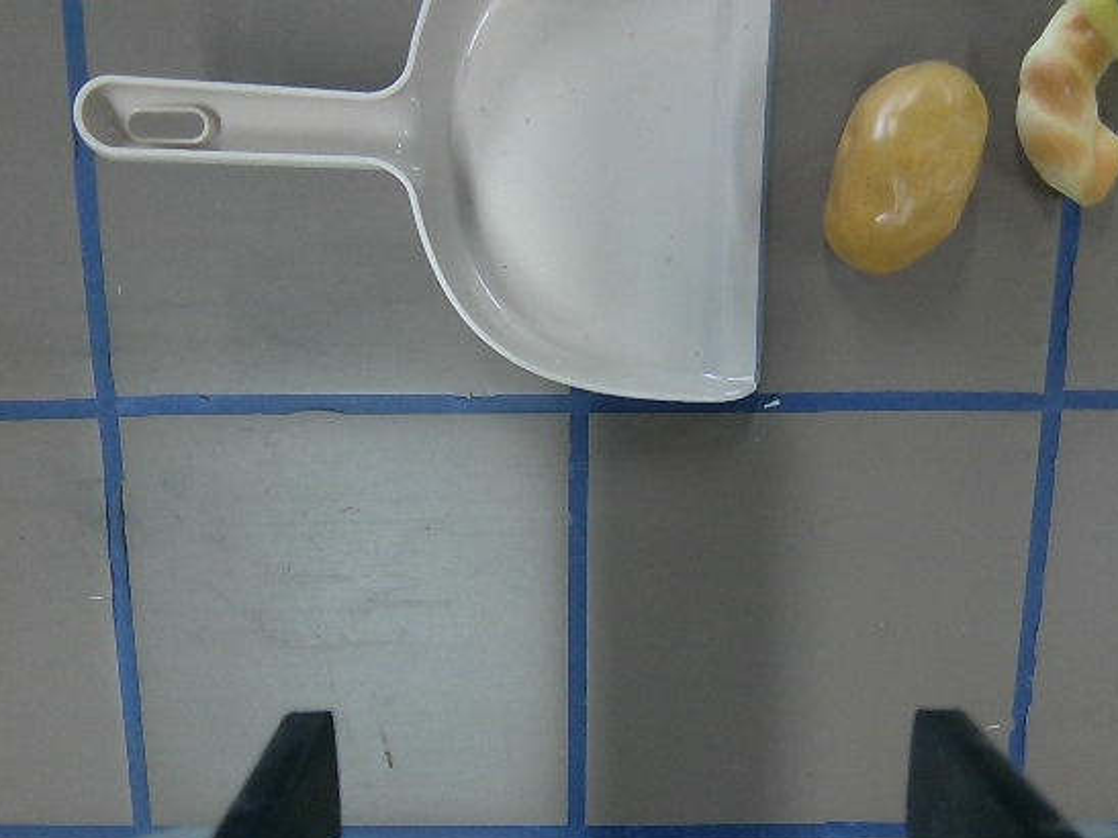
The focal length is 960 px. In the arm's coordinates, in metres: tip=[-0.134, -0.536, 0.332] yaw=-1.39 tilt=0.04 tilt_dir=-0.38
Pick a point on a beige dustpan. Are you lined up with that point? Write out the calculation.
Beige dustpan: pixel (601, 184)
Spot straight below the gripper: (581, 449)
Offset right in the image ~ 0.010 m
Offset up in the image ~ 0.129 m
Image right, in the arm's axes = (cos(yaw), sin(yaw)) = (cos(-1.39), sin(-1.39)) = (0.180, -0.984)
Image up, in the arm's axes = (-sin(yaw), cos(yaw)) = (0.984, 0.180)
Move = offset right * image right + offset up * image up = 0.010 * (0.180, -0.984) + 0.129 * (0.984, 0.180) = (0.129, 0.013) m
New position = tip + move = (-0.134, -0.536) + (0.129, 0.013) = (-0.005, -0.523) m
Distance to move = sqrt(0.129**2 + 0.013**2) = 0.130 m
Lined up (within 0.02 m)? 0.130 >= 0.02, so no
